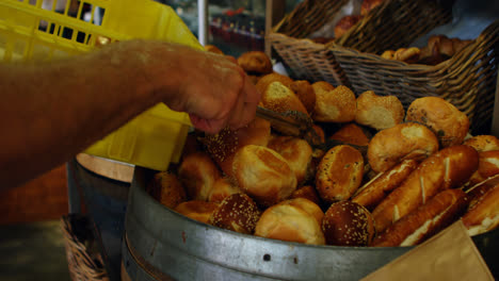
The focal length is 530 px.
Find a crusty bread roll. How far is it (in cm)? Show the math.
Pixel: (427, 183)
Edge pixels: (374, 219), (473, 149)
Size in pixels = sqrt((473 - 374)^2 + (219 - 149)^2) = 121 px
True size: about 16.0 cm
Distance = focal length * true size / size in pixels = 530 * 16.0 / 121 = 70.1 cm
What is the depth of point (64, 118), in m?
0.48
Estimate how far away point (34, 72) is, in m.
0.48
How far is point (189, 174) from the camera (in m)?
0.83
